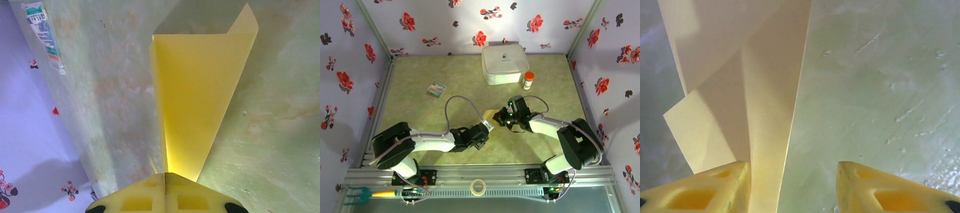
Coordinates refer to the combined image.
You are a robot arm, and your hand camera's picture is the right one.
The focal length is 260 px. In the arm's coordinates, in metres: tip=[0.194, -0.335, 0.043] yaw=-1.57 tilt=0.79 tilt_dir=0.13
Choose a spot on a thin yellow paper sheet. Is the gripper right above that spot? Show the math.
Thin yellow paper sheet: at (737, 44)
Where the gripper would land: (800, 156)
Gap right in the image ≈ -0.034 m
Gap up in the image ≈ 0.056 m
Image right, in the arm's axes = (cos(yaw), sin(yaw)) = (cos(-1.57), sin(-1.57)) = (0.001, -1.000)
Image up, in the arm's axes = (-sin(yaw), cos(yaw)) = (1.000, 0.001)
Move = gap right * image right + gap up * image up = -0.034 * (0.001, -1.000) + 0.056 * (1.000, 0.001) = (0.056, 0.034) m
Goal = tip + move = (0.194, -0.335) + (0.056, 0.034) = (0.250, -0.301) m
Distance to move = sqrt(0.056^2 + 0.034^2) = 0.066 m
Lined up (within 0.02 m)? 0.066 >= 0.02, so no
